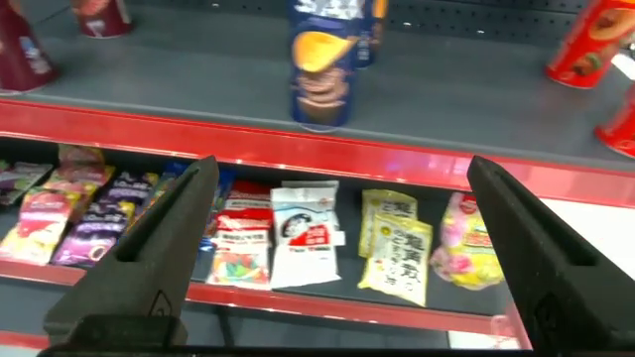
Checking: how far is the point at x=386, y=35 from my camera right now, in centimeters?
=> 51.4 cm.
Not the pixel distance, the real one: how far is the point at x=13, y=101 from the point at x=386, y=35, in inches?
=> 19.1 in.
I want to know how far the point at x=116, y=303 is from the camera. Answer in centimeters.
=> 6.7 cm.
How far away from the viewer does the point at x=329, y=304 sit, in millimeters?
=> 636 mm.
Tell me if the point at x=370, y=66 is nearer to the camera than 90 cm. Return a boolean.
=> True
